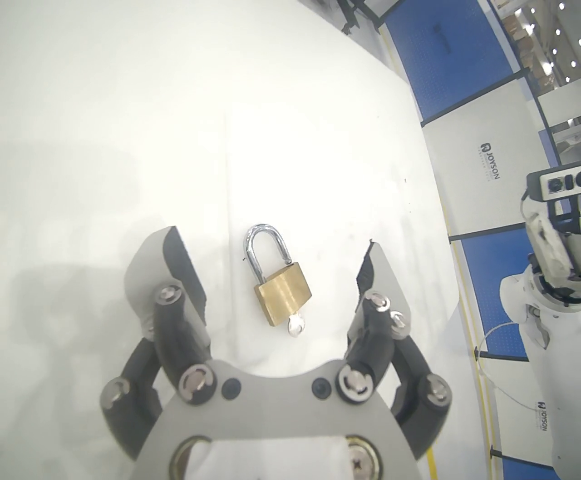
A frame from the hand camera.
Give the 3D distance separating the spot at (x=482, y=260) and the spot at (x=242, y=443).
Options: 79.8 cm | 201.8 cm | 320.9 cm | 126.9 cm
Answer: 320.9 cm
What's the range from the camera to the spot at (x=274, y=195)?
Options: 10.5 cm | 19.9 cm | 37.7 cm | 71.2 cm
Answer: 19.9 cm
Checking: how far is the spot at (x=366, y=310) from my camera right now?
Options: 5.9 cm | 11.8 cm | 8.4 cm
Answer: 8.4 cm
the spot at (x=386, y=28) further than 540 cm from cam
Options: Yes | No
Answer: No
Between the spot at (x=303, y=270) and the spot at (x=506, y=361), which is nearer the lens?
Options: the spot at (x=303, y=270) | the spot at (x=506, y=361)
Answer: the spot at (x=303, y=270)
